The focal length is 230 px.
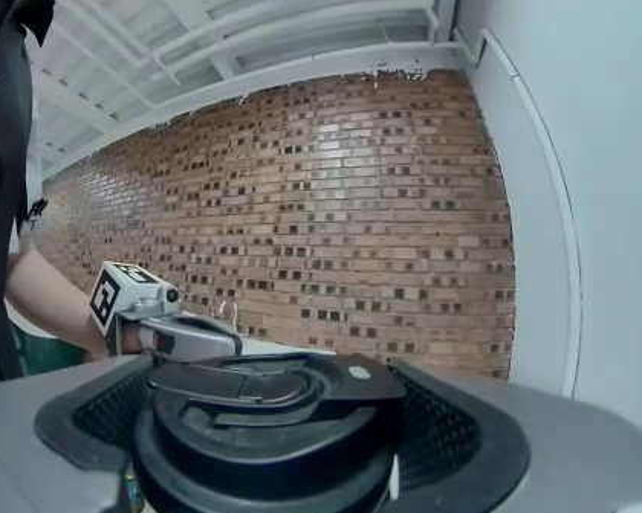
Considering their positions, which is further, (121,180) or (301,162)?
(121,180)

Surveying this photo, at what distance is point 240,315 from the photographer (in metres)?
1.129

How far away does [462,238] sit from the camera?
102.0cm

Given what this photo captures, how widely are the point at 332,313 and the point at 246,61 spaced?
1988 millimetres

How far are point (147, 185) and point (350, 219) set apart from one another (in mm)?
1526

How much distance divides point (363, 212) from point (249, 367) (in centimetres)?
107.2

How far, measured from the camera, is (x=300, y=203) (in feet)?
3.839

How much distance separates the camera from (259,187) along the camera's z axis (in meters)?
1.228

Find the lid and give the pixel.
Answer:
(272, 443)

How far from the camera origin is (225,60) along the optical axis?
127.7 cm

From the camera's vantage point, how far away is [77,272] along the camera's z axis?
4.729 ft

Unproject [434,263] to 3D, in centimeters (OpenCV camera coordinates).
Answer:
(50.9, 3.2, 102.5)

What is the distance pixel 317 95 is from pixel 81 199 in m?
2.563

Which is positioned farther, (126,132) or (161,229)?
(126,132)

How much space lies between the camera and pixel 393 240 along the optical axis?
107.1 centimetres

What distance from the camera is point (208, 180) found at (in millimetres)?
1299

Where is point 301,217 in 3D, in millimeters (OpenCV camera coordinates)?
(-93, -197, 1159)

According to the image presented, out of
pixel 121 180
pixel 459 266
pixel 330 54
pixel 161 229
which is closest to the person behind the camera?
pixel 459 266
